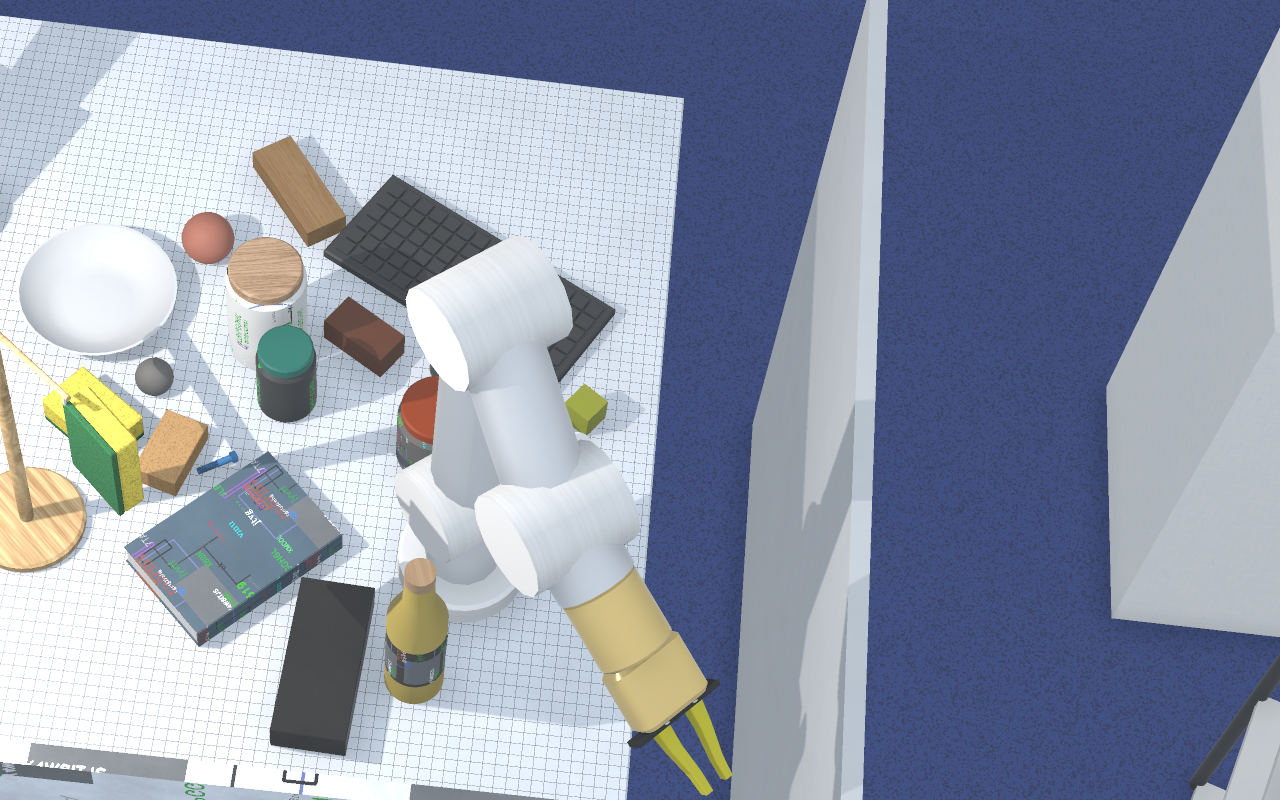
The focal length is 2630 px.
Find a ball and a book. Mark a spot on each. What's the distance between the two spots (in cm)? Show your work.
Ball: at (207, 238), depth: about 284.3 cm
Book: at (233, 548), depth: about 267.7 cm
Difference across the image: about 33.0 cm
Depth difference = 284.3 - 267.7 = 16.6 cm
Straight-line distance = sqrt(difference across the image^2 + depth difference^2) = sqrt(33.0^2 + 16.6^2) = 36.9 cm
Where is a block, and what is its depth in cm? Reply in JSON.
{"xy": [299, 191], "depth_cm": 291.5}
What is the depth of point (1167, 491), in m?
3.38
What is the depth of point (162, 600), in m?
2.67
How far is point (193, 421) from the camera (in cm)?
275.2
